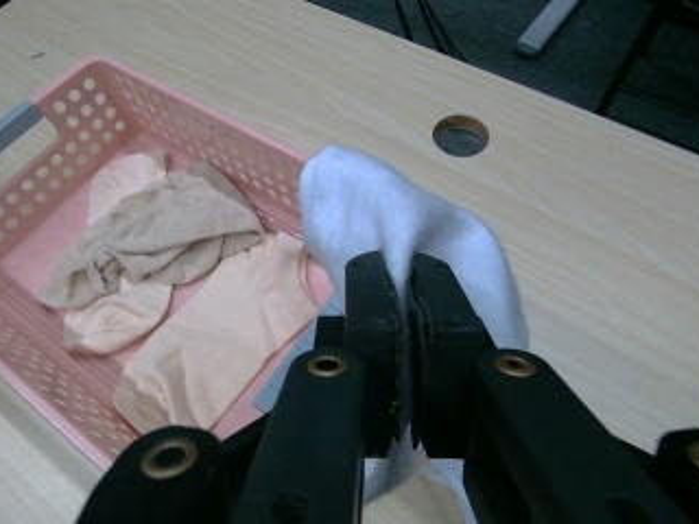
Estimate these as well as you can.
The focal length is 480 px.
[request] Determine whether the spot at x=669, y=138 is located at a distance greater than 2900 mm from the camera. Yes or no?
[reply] No
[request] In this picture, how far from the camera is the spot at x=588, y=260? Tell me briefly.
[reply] 358 mm or so.
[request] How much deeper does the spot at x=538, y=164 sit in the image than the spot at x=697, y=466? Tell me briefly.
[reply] About 346 mm.
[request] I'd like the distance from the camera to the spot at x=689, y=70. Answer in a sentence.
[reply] The depth is 1295 mm.
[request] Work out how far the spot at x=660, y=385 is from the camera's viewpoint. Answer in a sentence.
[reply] The spot at x=660, y=385 sits about 313 mm away.
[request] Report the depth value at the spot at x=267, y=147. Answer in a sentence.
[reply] I'd estimate 328 mm.
